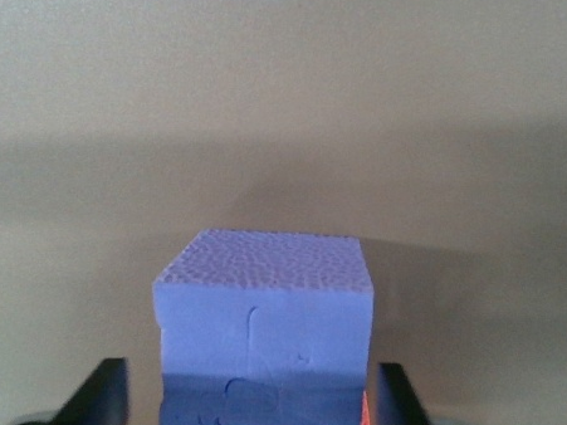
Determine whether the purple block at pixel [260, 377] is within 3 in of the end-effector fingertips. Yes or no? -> yes
